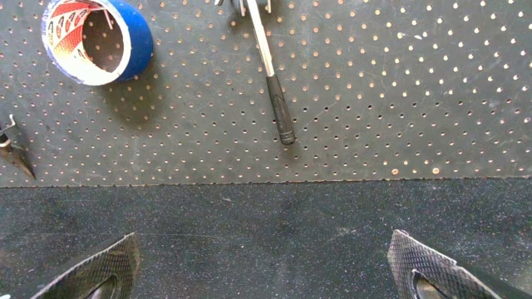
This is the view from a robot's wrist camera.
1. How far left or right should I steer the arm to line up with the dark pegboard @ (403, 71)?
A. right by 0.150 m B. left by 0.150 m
A.
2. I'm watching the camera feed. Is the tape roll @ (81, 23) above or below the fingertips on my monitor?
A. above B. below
A.
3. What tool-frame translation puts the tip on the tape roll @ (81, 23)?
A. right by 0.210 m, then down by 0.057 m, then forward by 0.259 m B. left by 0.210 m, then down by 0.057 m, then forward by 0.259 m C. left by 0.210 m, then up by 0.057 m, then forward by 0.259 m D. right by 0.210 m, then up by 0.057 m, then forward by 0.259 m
C.
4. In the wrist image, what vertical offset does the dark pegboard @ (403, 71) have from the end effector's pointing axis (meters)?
up by 0.010 m
